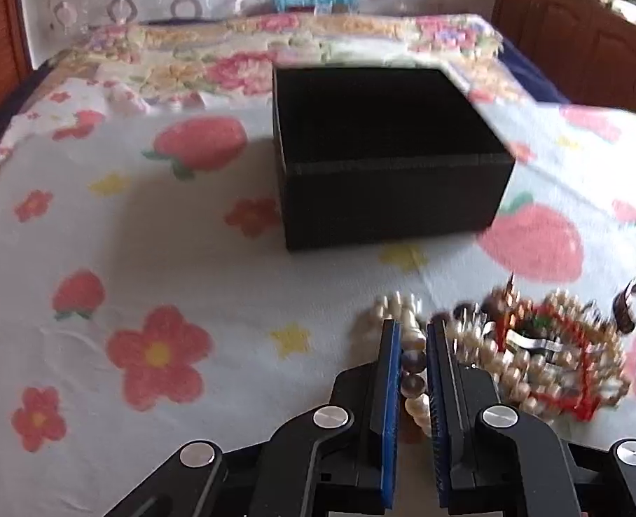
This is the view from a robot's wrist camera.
Pixel x=204, y=275 appears at a camera distance of 23.2 cm.
In camera coordinates, pixel x=113, y=406 has a depth of 17.9 cm.
In this image, the depth of pixel x=537, y=378 is roughly 15.7 cm.
Measured in 3D, the distance from pixel x=537, y=378 to pixel x=584, y=38 is 179.5 cm.
Measured from the camera, pixel x=154, y=421 is 17.6 cm away.
The distance from pixel x=204, y=275 to pixel x=392, y=272 is 10.3 cm.
The depth of pixel x=584, y=38 is 133.8 cm.
From the viewpoint of this photo, pixel x=392, y=272 is 23.4 cm away.
